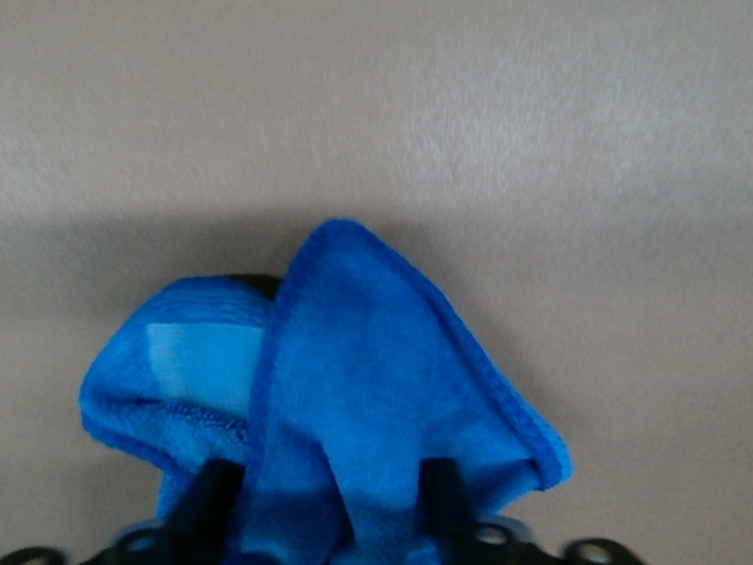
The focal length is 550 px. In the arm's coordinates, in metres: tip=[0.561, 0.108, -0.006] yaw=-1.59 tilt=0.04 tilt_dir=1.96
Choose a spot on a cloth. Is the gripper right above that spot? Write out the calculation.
Cloth: pixel (347, 410)
Where the gripper would land: (329, 485)
Error right in the picture ≈ 0.008 m
Error up in the picture ≈ 0.034 m
Picture right, in the arm's axes = (cos(yaw), sin(yaw)) = (cos(-1.59), sin(-1.59)) = (-0.019, -1.000)
Picture up, in the arm's axes = (-sin(yaw), cos(yaw)) = (1.000, -0.019)
Move = error right × picture right + error up × picture up = 0.008 × (-0.019, -1.000) + 0.034 × (1.000, -0.019) = (0.034, -0.009) m
Target = tip + move = (0.561, 0.108) + (0.034, -0.009) = (0.595, 0.099) m
Length of the move = √(0.034² + (-0.009)²) = 0.035 m
Lined up (within 0.02 m)? 0.035 ≥ 0.02, so no
